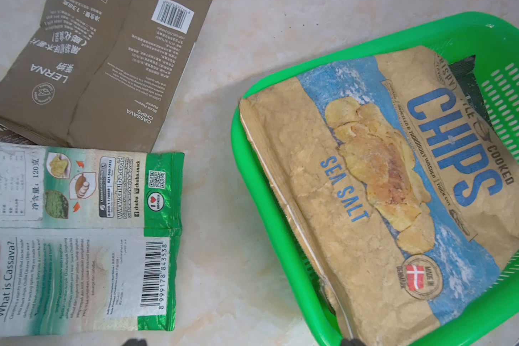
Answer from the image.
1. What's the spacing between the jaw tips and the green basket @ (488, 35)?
42.4 centimetres
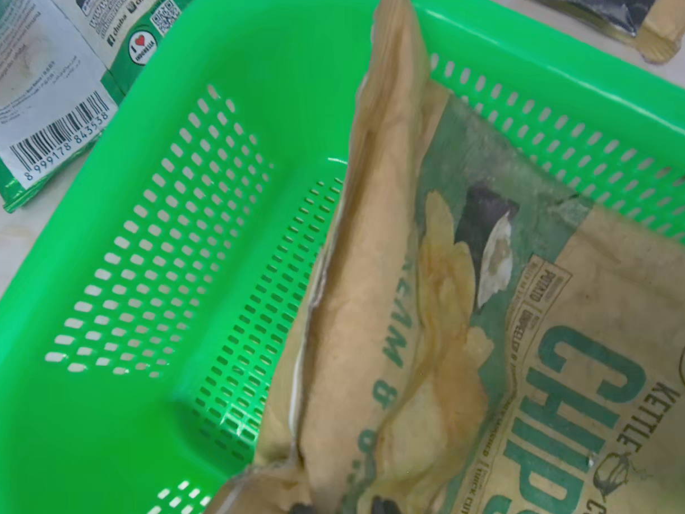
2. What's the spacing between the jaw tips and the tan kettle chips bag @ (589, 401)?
15.1 centimetres
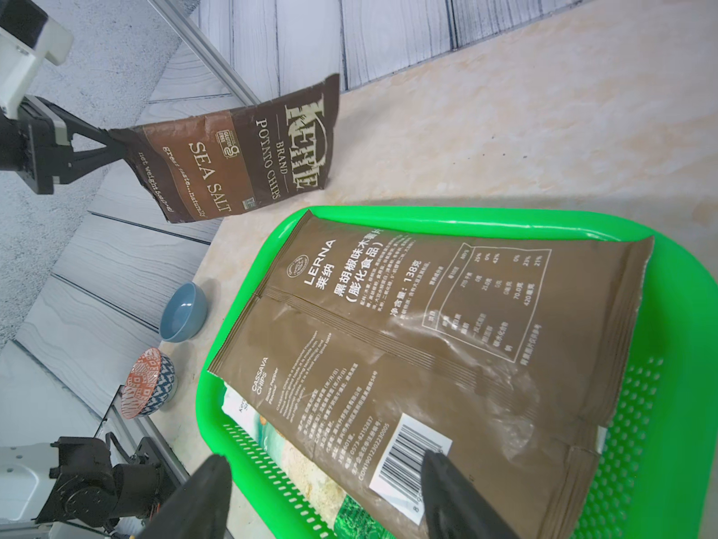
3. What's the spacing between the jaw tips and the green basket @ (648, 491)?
15.0 centimetres
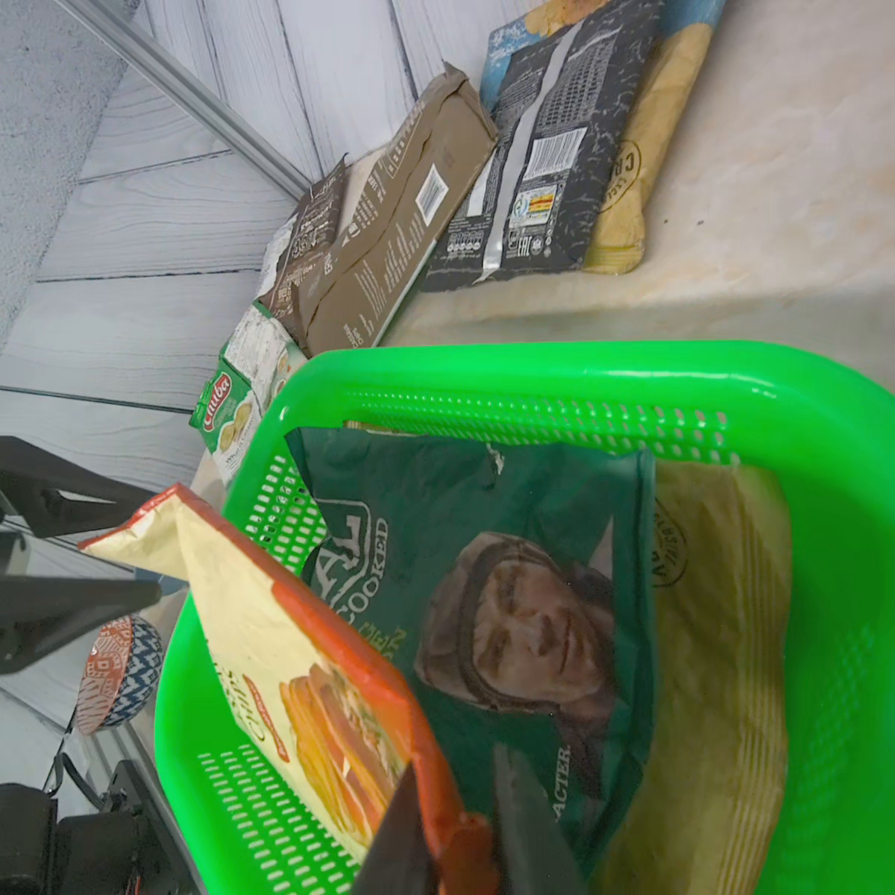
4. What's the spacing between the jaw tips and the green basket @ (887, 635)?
10.1 centimetres
